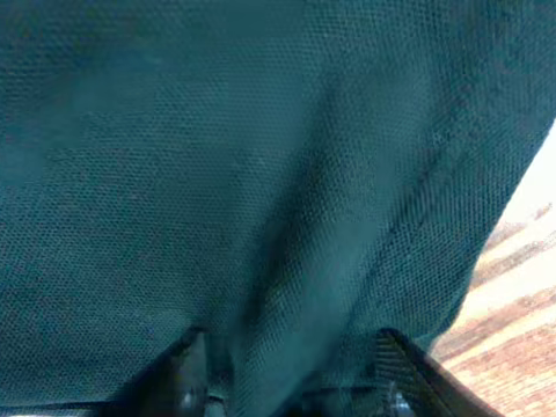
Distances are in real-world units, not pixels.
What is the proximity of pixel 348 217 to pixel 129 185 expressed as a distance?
4.6 centimetres

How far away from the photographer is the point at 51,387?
0.330 feet

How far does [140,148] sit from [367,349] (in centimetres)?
7.3

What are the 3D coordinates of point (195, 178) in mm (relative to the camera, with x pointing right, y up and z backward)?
(-17, 6, -79)

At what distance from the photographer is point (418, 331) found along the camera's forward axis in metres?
0.092

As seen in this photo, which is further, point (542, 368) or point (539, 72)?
point (542, 368)

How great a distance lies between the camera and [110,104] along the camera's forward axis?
0.071 meters

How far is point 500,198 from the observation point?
77 mm

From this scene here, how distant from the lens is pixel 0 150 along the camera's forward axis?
7.3cm

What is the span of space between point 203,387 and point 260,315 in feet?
0.072

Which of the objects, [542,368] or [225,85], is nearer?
[225,85]

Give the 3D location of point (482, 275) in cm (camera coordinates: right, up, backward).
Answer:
(4.9, -1.6, -8.7)

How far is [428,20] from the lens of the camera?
0.211 ft

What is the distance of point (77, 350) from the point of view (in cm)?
9.7

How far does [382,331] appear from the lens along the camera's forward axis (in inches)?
3.50

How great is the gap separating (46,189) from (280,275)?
0.052 metres

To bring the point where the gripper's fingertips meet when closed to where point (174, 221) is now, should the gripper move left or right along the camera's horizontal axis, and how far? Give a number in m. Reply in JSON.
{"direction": "left", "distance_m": 0.028}

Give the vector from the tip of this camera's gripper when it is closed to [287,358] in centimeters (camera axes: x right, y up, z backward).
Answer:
(-0.3, -0.3, 0.0)

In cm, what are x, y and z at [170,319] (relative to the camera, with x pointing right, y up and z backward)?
(-2.6, -2.7, -9.5)

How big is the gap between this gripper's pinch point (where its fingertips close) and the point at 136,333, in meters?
0.041

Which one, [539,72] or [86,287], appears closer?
[539,72]

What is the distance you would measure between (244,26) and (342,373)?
3.43 inches

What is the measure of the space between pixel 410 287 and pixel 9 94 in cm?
8.9

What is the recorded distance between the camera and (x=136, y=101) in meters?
0.070
